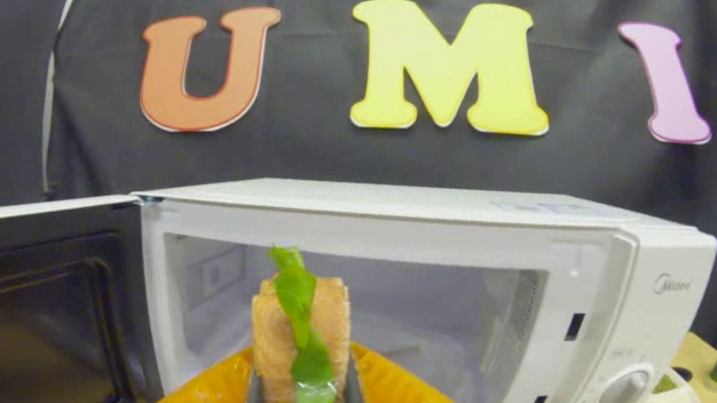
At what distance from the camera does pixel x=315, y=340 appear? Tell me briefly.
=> The distance from the camera to pixel x=315, y=340 is 112 mm.
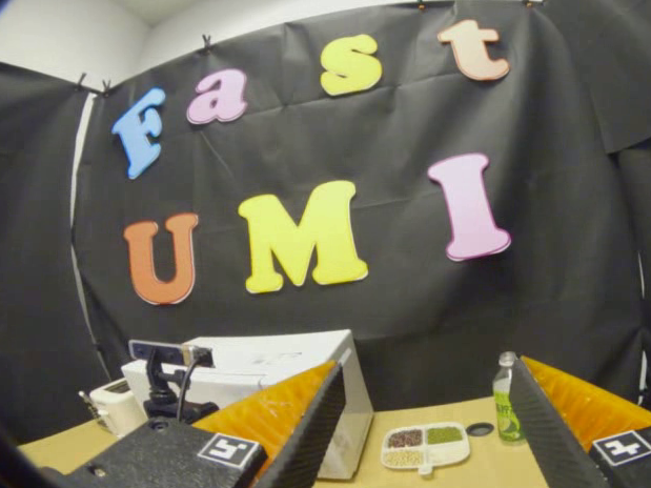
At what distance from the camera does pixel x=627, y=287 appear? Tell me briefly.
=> The distance from the camera to pixel x=627, y=287 is 594 mm.
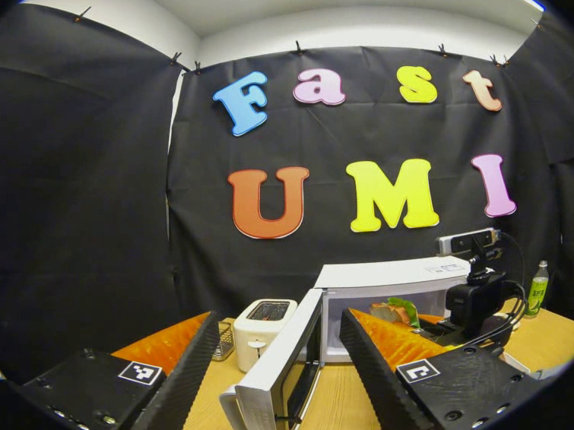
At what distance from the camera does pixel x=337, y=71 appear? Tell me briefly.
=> The distance from the camera to pixel x=337, y=71 is 902 mm.
